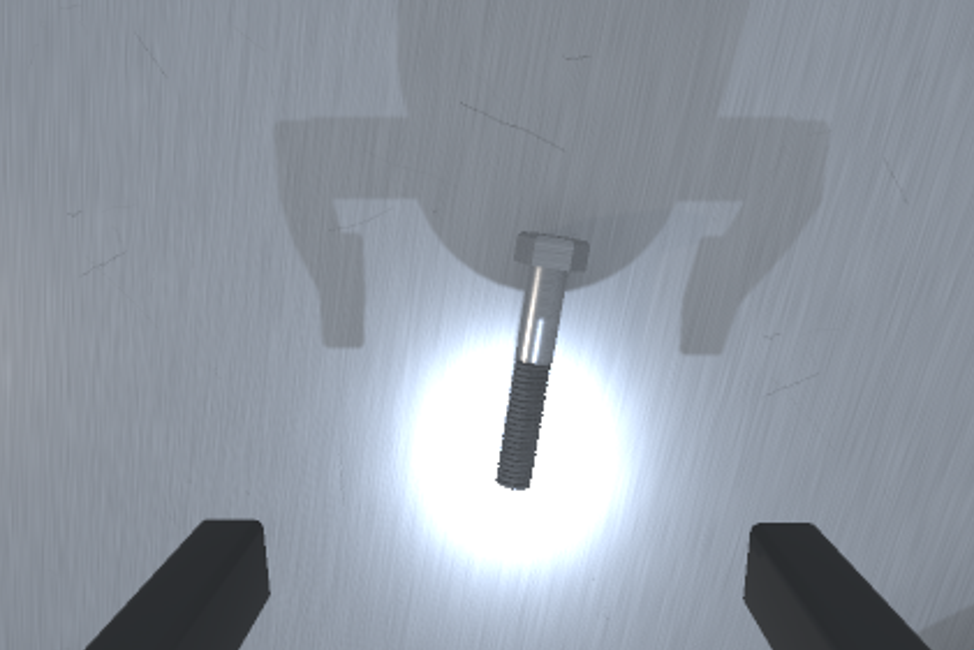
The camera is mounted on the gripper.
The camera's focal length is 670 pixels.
The gap between the jaw tips and the bolt is about 66 mm.
The off-center distance of the surface at (137, 503) from the gripper centerline is 107 mm to the left.
Laterally, the surface at (176, 271) lies away from the gripper tips by 88 mm to the left.
Looking down the gripper's axis, the fingertips are behind the surface at (176, 271) by 78 mm.
